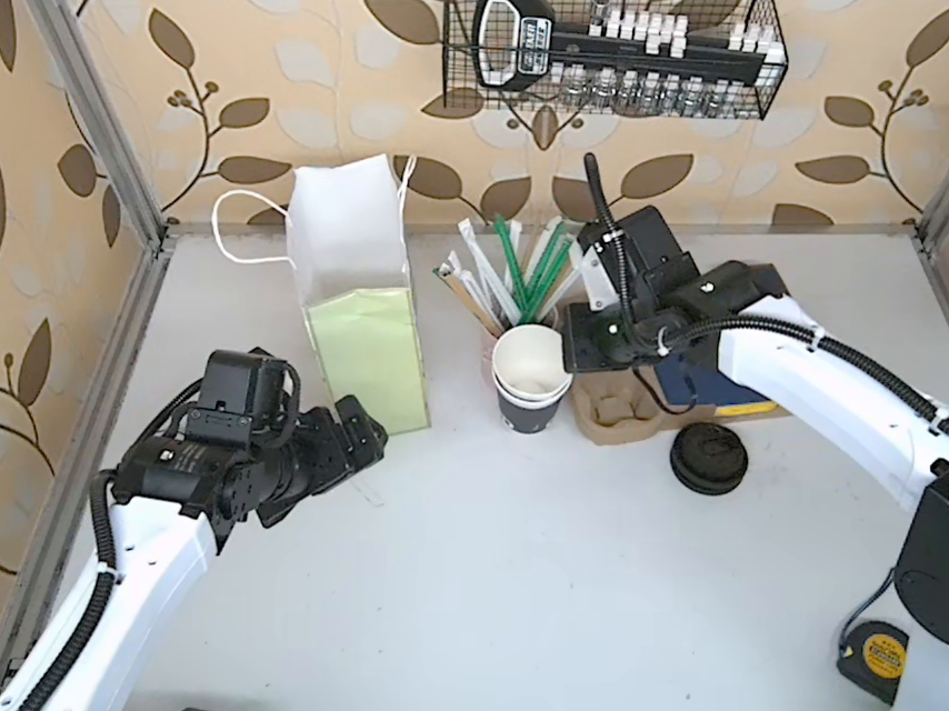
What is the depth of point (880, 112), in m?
1.106
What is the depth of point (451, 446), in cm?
102.3
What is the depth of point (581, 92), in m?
0.896
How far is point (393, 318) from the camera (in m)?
0.839
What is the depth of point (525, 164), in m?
1.174
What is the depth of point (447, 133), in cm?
112.2
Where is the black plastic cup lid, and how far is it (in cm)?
(707, 458), 96.3 cm
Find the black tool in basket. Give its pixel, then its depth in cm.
(518, 46), 86.1 cm
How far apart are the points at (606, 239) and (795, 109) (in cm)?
56.4
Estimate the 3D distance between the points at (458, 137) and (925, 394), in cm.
74.9
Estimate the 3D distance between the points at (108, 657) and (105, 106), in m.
0.843
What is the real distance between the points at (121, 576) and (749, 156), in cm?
96.8
